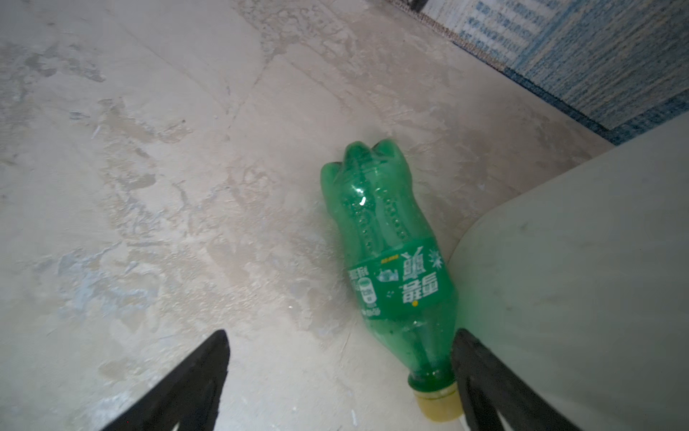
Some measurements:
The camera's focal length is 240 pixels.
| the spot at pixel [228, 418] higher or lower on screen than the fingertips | lower |
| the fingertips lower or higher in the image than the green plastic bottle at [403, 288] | lower |
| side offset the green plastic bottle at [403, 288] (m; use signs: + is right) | 0.035 |
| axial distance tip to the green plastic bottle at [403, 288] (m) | 0.038 |
